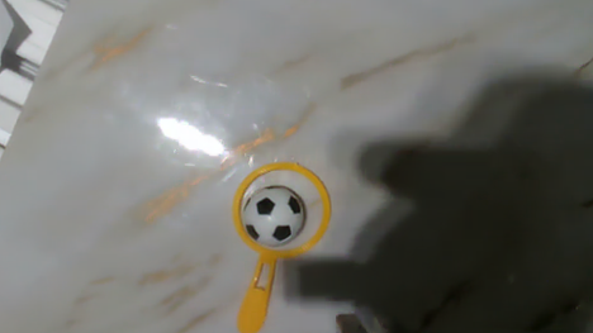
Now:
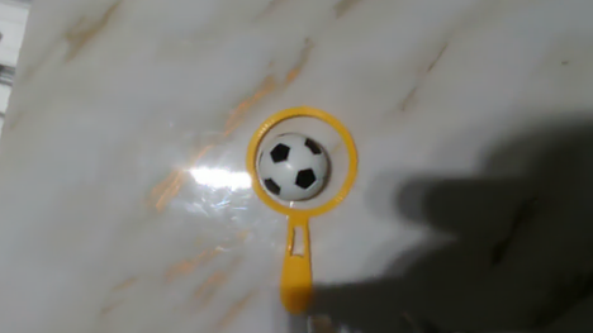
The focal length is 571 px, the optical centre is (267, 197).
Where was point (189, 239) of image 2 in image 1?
[169, 254]
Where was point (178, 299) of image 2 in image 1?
[148, 303]
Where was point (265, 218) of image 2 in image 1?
[241, 248]
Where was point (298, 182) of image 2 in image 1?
[275, 235]
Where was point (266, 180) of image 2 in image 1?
[248, 225]
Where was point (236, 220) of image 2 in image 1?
[215, 245]
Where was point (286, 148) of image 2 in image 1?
[272, 204]
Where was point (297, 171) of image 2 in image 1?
[276, 225]
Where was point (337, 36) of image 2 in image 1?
[337, 106]
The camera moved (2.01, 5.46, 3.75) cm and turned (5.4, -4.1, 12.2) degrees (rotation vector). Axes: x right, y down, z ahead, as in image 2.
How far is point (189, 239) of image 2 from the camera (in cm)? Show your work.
In image 1: (169, 254)
Lens distortion: small
Without the rotation = (169, 254) rotated by (-5.4, 4.1, -12.2) degrees = (229, 323)
Disparity in y = 323 - 239 = 84 px
Pixels from centre = 323 - 197 = 126 px
Depth = (focal length * move down - pixels from centre * move ahead) / disparity = (571 * 5.46 - 126 * 3.75) / 84 = (3117.66 - 472.5) / 84 = 2645.16 / 84 = 31.5 cm
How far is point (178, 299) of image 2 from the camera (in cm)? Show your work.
In image 1: (148, 303)
Lens distortion: small
Without the rotation = (148, 303) rotated by (-5.4, 4.1, -12.2) degrees = (219, 377)
Disparity in y = 377 - 299 = 78 px
Pixels from centre = 377 - 197 = 180 px
Depth = (focal length * move down - pixels from centre * move ahead) / disparity = (571 * 5.46 - 180 * 3.75) / 78 = (3117.66 - 675) / 78 = 2442.66 / 78 = 31.3 cm
